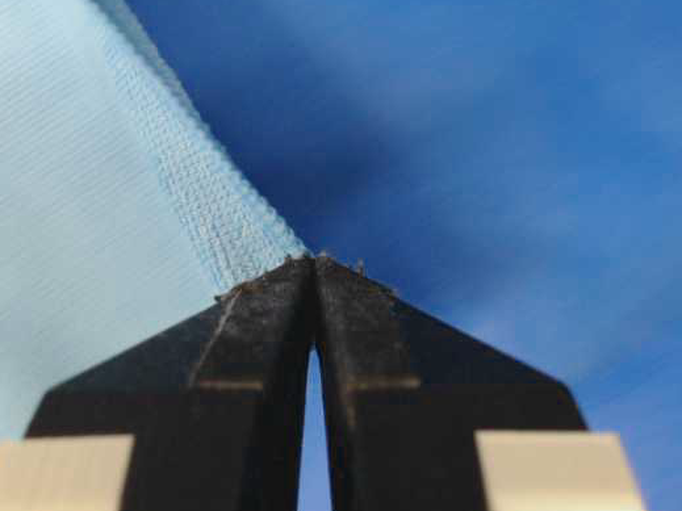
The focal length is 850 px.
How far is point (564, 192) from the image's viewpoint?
22.2 cm

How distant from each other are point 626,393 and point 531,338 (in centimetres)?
2.7

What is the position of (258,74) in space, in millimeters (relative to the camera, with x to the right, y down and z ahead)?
(-22, -48, 223)

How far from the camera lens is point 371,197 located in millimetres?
221

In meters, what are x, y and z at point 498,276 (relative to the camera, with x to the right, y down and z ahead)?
(0.040, 0.005, 0.219)

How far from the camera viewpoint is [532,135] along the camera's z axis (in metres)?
0.223

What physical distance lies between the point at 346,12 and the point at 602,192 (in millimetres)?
82

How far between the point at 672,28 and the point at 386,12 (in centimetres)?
7.5

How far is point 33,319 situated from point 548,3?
0.157m

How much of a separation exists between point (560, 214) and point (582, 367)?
39 millimetres

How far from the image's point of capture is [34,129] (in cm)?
21.3

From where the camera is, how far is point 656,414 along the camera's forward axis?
21.7 cm

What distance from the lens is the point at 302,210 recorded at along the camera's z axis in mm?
220

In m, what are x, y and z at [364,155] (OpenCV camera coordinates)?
(0.006, -0.026, 0.222)

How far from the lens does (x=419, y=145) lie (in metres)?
0.222

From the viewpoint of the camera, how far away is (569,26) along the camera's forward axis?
0.226 m

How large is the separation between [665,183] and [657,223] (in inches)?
0.43

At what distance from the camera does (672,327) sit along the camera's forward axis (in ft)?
0.720
